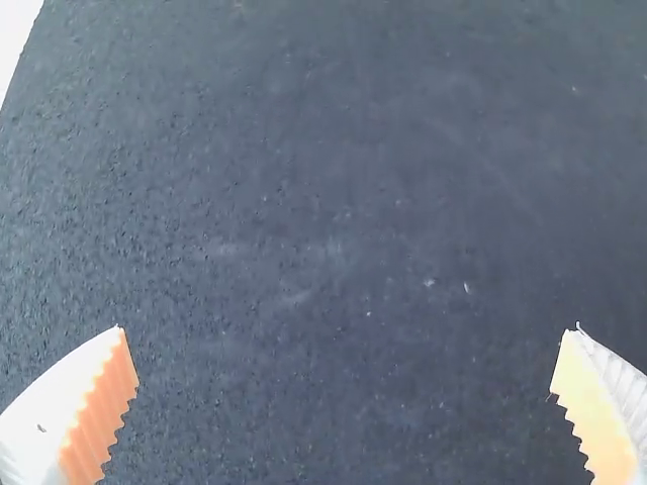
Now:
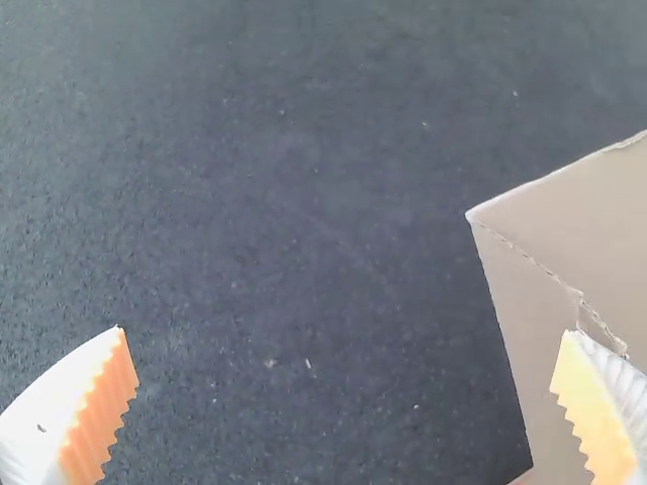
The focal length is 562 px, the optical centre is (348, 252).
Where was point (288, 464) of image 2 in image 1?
[436, 387]
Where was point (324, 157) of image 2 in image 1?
[485, 100]
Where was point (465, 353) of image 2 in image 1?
[604, 298]
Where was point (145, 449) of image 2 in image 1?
[283, 359]
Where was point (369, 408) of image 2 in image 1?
[518, 339]
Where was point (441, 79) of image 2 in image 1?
[585, 52]
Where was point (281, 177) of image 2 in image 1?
[446, 111]
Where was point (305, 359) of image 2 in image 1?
[463, 282]
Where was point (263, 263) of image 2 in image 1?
[427, 186]
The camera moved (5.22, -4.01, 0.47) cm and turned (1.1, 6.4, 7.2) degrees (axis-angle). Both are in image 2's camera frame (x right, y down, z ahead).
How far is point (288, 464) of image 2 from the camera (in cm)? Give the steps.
Match in image 1: (436, 387)
Lens distortion: too large to triangulate
Estimated depth ~ 26.4 cm
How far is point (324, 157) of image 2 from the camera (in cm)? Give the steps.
Match in image 1: (485, 100)
Lens distortion: too large to triangulate
Estimated depth ~ 33.9 cm
